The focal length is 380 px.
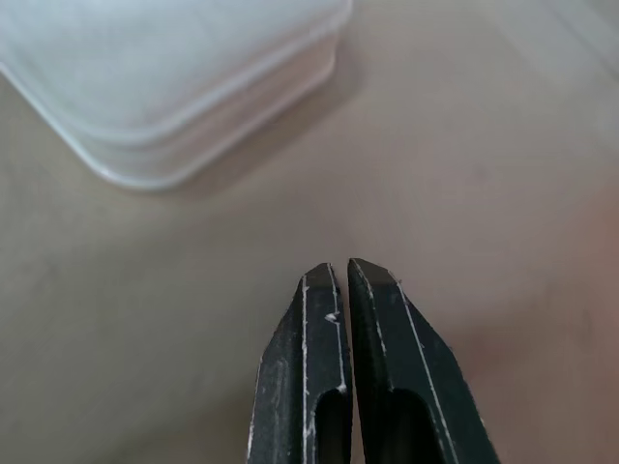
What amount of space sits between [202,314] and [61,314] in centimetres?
3.2

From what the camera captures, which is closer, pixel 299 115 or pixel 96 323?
pixel 96 323

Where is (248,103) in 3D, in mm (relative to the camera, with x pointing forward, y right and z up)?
(108, -16, 36)

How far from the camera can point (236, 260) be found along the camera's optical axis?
100 mm

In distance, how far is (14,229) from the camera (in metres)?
0.094

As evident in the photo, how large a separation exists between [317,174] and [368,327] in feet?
0.189

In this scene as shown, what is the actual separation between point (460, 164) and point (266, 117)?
0.067m

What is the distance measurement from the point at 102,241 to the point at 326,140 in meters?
0.070

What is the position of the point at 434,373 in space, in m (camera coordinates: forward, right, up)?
(0.061, 0.021, -0.023)

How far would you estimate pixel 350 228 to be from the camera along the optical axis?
112 mm

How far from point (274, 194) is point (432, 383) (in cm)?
6.7

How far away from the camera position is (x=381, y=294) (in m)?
0.074

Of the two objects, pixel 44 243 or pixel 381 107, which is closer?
pixel 44 243

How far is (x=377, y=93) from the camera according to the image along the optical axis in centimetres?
13.0

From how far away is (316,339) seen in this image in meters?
0.066

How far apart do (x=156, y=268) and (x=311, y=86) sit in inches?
2.90

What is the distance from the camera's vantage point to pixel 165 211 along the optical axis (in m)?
0.101

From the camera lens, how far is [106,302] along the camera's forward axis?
0.091 meters

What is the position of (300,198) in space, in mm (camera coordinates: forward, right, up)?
(112, -1, 10)

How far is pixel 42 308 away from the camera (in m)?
0.088
